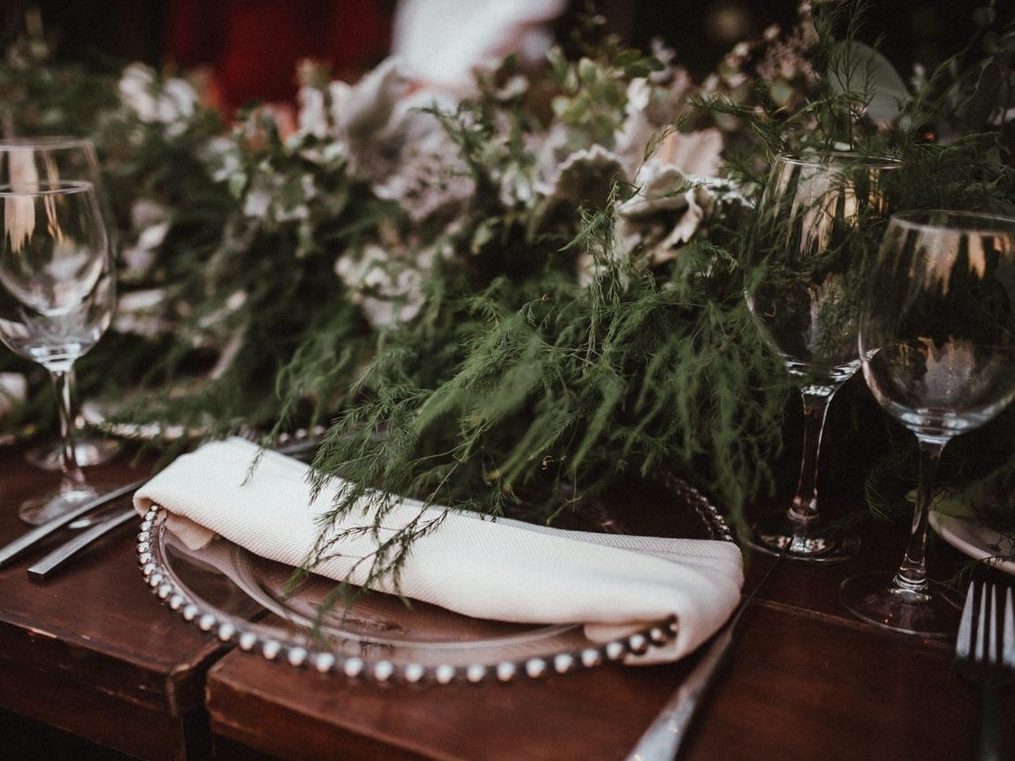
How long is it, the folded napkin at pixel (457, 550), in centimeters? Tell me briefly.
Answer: I'd put the folded napkin at pixel (457, 550) at 30.4 centimetres.
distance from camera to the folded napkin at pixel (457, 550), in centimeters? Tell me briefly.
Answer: Depth: 59.8 centimetres.
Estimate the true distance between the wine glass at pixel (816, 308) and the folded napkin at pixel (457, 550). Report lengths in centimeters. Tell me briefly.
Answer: Around 21.5 centimetres.
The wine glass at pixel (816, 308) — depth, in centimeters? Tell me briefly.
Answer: I'd say 58.9 centimetres.
